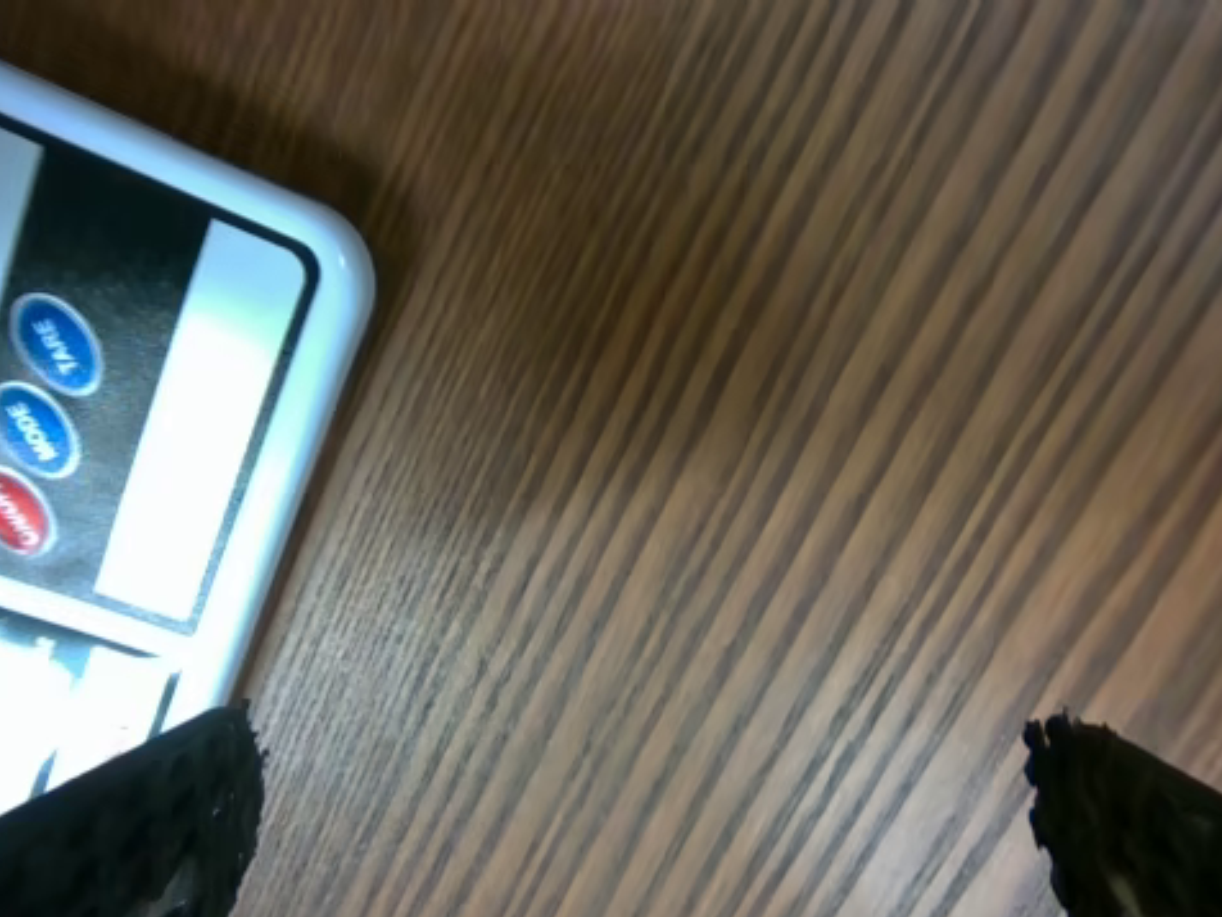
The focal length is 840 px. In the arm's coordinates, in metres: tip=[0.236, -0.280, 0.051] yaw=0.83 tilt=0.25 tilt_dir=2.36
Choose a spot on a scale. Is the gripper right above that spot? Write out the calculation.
Scale: pixel (109, 296)
Spot straight below the gripper: (657, 579)
Gap right in the image ≈ -0.082 m
Gap up in the image ≈ 0.051 m
Image right, in the arm's axes = (cos(yaw), sin(yaw)) = (cos(0.83), sin(0.83)) = (0.675, 0.738)
Image up, in the arm's axes = (-sin(yaw), cos(yaw)) = (-0.738, 0.675)
Move = gap right × image right + gap up × image up = -0.082 × (0.675, 0.738) + 0.051 × (-0.738, 0.675) = (-0.093, -0.026) m
Target = tip + move = (0.236, -0.280) + (-0.093, -0.026) = (0.143, -0.306) m
Distance to move = √((-0.093)² + (-0.026)²) = 0.097 m
Lined up (within 0.02 m)? 0.097 ≥ 0.02, so no
